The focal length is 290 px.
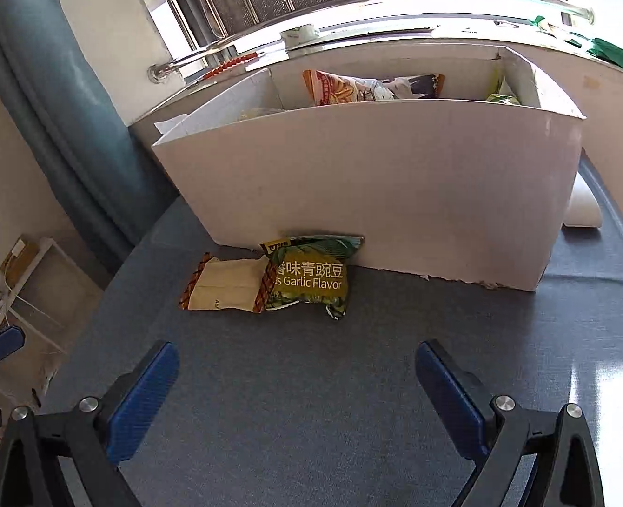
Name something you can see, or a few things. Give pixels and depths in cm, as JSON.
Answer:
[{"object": "tan packet", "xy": [225, 286], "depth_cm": 21.0}, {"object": "blue table", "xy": [346, 405], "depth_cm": 14.3}, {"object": "green pea packet", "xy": [311, 279], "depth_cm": 17.9}]

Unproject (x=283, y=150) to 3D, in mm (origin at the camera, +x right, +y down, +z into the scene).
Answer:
(-15, -58, 153)

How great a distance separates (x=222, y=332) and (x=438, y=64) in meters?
0.323

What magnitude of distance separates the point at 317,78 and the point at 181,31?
3.059ft

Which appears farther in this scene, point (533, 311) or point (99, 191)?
point (99, 191)

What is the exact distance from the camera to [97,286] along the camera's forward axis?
78.8 cm

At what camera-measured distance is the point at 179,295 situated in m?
0.244

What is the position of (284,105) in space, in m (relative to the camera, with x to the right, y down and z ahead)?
(-0.033, -0.195, 0.341)

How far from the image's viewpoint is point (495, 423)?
0.057m

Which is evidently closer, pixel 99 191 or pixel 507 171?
pixel 507 171

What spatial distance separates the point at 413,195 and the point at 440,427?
0.403 feet

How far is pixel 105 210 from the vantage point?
22.36 inches

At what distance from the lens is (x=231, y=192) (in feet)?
0.660

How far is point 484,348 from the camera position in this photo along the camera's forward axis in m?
0.140

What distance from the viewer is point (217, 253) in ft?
0.887

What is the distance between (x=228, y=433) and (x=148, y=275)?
0.208 meters

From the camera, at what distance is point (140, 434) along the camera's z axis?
64 mm

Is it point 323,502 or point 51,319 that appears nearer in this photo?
point 323,502
